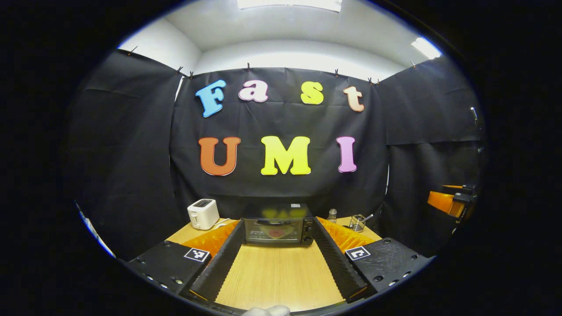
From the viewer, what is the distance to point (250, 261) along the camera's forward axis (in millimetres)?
445

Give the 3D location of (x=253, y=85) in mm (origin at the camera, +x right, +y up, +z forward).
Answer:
(-221, 725, 1010)

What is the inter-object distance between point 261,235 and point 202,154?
746 millimetres

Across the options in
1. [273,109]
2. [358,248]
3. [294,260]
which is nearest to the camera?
[358,248]

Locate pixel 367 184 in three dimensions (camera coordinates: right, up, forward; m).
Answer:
(0.723, -0.217, 0.991)

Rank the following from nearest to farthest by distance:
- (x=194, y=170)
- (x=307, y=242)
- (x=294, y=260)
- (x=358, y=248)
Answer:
(x=358, y=248) → (x=294, y=260) → (x=307, y=242) → (x=194, y=170)

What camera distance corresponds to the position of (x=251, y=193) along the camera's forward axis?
0.942 m

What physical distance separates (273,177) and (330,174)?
16.49 inches

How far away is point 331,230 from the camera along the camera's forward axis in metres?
0.113

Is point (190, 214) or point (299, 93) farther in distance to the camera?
point (299, 93)

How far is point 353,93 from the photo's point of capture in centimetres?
101.4

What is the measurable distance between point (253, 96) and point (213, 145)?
0.531 meters

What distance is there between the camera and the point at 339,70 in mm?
1037

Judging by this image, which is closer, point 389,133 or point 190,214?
point 190,214

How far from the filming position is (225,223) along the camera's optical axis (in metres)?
0.780

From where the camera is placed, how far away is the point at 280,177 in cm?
98.1

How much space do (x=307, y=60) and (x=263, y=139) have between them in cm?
103.4

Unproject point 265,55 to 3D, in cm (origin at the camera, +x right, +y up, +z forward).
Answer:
(-14.5, 121.4, 103.0)

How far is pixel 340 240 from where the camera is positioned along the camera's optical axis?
92mm

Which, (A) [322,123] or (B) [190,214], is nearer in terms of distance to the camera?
(B) [190,214]

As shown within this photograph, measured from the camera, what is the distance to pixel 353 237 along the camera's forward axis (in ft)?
0.296

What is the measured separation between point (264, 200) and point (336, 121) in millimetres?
872

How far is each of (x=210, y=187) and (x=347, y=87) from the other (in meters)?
1.510
